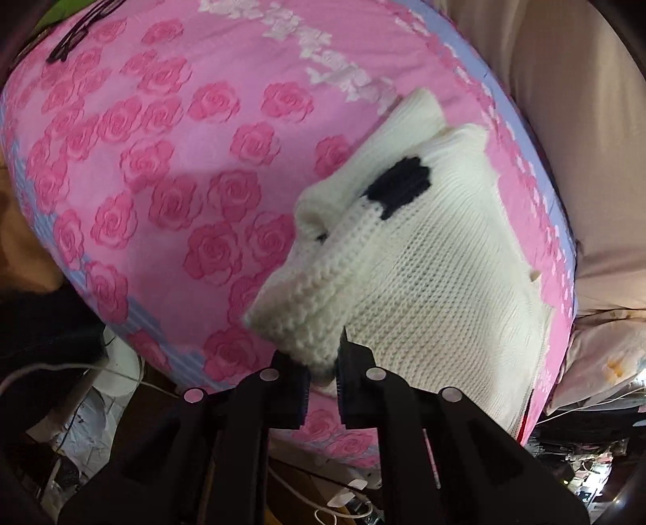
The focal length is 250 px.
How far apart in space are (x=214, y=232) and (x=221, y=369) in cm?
7.5

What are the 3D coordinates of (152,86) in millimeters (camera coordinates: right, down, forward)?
(-114, -118, 104)

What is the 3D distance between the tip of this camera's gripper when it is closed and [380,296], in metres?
0.042

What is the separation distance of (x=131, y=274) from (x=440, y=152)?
23.5cm

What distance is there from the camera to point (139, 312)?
0.105 meters

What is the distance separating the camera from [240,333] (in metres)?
0.126

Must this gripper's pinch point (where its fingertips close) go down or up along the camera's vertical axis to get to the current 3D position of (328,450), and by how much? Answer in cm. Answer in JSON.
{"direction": "down", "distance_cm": 10.6}

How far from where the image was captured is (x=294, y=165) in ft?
0.484

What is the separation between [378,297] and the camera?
0.479ft

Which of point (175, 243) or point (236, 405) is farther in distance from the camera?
point (175, 243)

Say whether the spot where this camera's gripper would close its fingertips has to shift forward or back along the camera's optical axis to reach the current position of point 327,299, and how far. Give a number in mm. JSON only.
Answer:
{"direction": "back", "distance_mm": 38}

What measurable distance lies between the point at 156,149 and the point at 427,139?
0.676ft

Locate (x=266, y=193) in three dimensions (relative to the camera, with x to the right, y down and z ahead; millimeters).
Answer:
(-33, -41, 140)

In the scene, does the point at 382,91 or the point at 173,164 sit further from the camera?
the point at 382,91

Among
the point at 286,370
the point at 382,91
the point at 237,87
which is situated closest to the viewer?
the point at 286,370

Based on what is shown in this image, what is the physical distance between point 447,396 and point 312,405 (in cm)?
10.3

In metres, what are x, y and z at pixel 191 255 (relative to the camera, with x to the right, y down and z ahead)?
(-0.069, -0.004, 0.119)

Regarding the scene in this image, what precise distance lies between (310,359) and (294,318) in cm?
1.6

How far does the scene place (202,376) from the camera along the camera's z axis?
0.383 ft

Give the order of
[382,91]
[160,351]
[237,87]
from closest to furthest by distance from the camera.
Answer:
[160,351] < [237,87] < [382,91]

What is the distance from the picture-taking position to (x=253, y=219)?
13.6cm

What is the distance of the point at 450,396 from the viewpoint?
2.45 inches

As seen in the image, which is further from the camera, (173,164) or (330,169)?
(330,169)

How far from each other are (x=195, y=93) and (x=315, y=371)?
17.5 cm

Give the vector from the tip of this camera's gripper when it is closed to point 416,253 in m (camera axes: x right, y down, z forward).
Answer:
(0.064, -0.042, 0.031)

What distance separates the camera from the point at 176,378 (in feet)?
0.373

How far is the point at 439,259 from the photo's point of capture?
17.2 cm
